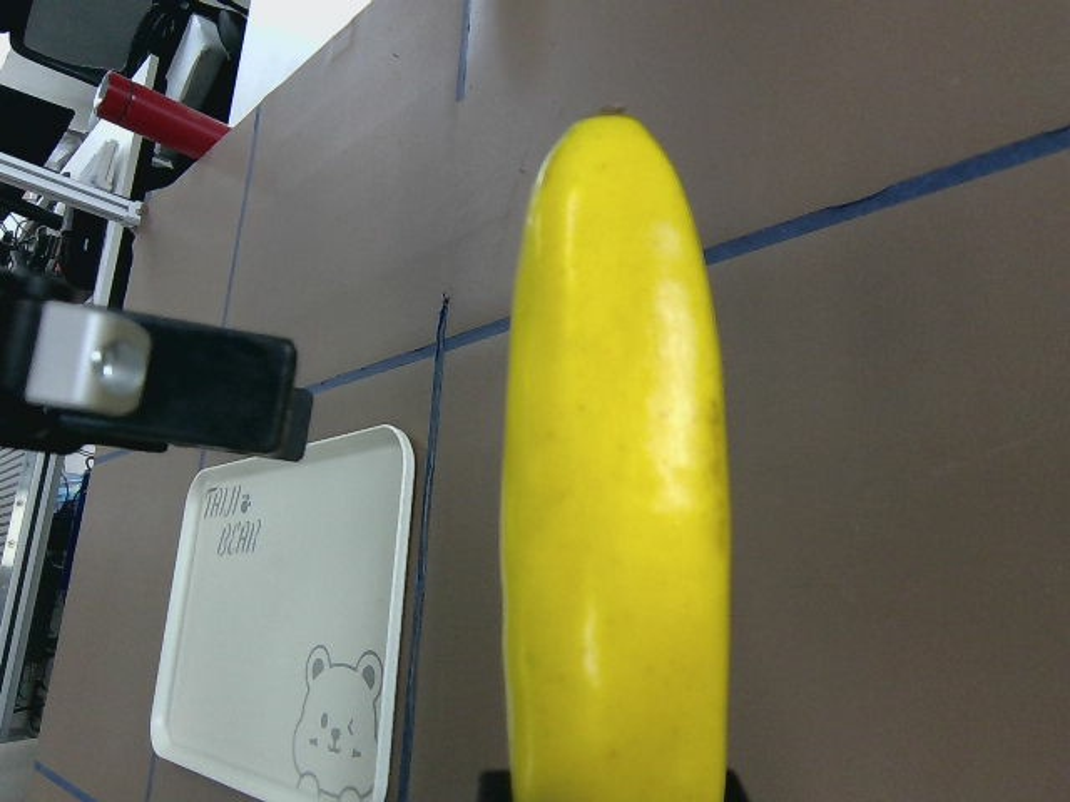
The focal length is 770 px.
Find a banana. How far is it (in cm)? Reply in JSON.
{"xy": [614, 475], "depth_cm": 11.1}
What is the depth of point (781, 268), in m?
0.367
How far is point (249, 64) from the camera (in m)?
1.206
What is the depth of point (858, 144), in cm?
35.3
